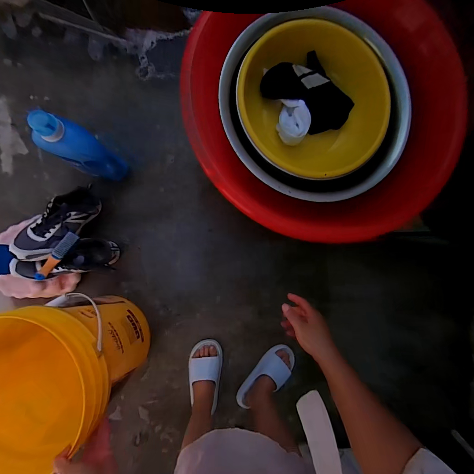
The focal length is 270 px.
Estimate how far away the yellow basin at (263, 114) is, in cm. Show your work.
Edge pixels: (313, 19), (313, 180)
Actual size across the line of sight ≈ 40.6 cm
Apparent size = 180 − 19 = 161 px
Distance = focal length × actual size ÷ apparent size = 270 × 40.6 ÷ 161 = 68.1 cm
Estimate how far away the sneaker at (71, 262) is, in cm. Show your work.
Edge pixels: (0, 263), (120, 254)
Actual size across the line of sight ≈ 37.2 cm
Apparent size = √((120 − 0)² + (263 − 254)²) = 120 px
Distance = focal length × actual size ÷ apparent size = 270 × 37.2 ÷ 120 = 83.7 cm
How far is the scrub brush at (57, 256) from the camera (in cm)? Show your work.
Edge pixels: (74, 234), (36, 280)
Actual size across the line of sight ≈ 17.5 cm
Apparent size = √((74 − 36)² + (280 − 234)²) = 60 px
Distance = focal length × actual size ÷ apparent size = 270 × 17.5 ÷ 60 = 78.8 cm
